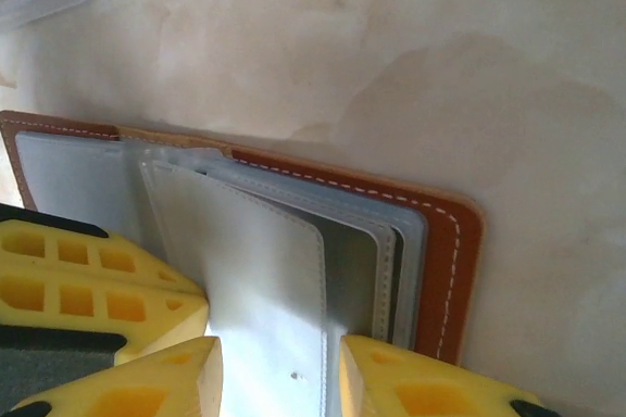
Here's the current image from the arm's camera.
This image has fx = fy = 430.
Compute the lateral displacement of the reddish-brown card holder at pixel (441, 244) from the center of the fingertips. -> right 1.2 in
